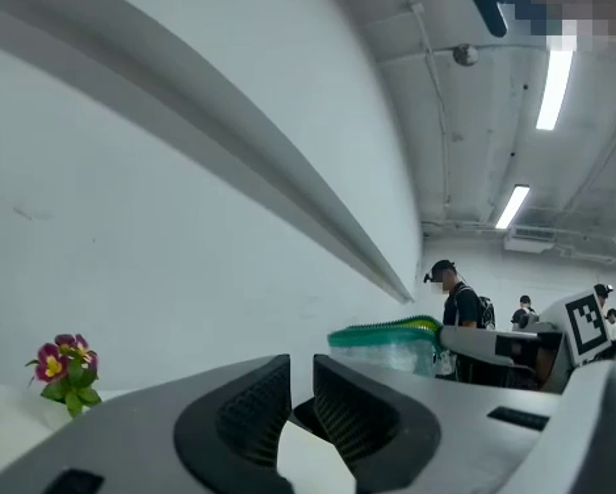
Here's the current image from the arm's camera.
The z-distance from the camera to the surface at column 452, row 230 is 404.1 cm.
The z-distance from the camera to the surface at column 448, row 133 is 211.9 cm.
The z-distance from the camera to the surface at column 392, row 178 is 164.9 cm.
